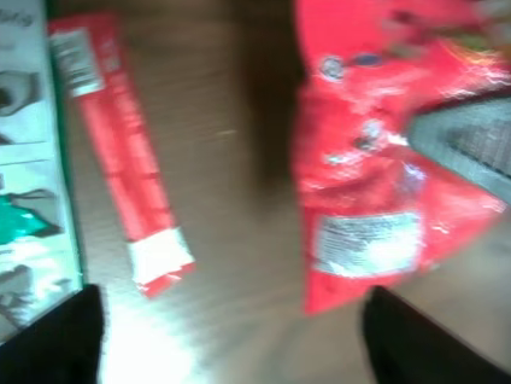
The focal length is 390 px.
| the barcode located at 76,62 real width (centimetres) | 1.8 |
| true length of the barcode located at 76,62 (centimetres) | 3.2 |
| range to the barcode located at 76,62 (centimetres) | 19.9 |
